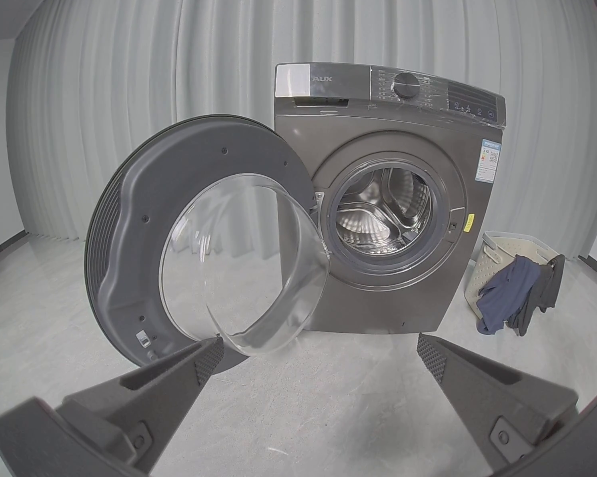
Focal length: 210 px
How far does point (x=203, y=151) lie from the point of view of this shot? 232 millimetres
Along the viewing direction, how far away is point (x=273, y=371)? 608 millimetres
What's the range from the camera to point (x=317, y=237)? 383 millimetres
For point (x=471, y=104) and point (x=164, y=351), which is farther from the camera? Point (x=471, y=104)
